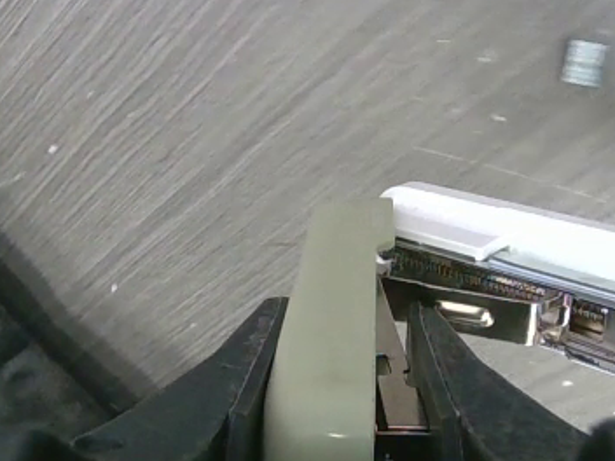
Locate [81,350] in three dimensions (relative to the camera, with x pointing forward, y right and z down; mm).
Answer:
(368, -118, 63)

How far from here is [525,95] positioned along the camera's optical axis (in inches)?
9.86

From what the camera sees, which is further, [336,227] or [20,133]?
[20,133]

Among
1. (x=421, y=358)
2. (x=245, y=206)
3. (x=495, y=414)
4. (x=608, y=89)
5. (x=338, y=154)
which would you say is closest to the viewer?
(x=495, y=414)

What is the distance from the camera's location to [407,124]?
0.885ft

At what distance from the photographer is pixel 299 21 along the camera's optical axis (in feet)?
0.899

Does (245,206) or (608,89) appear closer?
(608,89)

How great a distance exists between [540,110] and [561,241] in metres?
0.108

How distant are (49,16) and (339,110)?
0.466ft

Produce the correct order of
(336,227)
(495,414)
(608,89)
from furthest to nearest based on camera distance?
(608,89) > (336,227) > (495,414)

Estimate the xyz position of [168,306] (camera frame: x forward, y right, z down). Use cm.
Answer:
(33.9, -6.7, 3.7)

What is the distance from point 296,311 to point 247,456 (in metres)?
0.045

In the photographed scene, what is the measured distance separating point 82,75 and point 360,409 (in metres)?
0.265

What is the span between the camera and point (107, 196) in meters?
0.333

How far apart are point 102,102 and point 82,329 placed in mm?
120

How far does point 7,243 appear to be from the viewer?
1.197ft

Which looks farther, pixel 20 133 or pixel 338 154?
pixel 20 133

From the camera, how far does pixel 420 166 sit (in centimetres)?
27.3

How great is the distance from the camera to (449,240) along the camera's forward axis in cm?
16.4

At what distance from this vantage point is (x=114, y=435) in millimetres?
76

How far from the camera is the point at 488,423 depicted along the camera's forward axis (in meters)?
0.080

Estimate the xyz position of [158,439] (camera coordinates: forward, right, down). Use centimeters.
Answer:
(7.5, -1.6, 2.2)
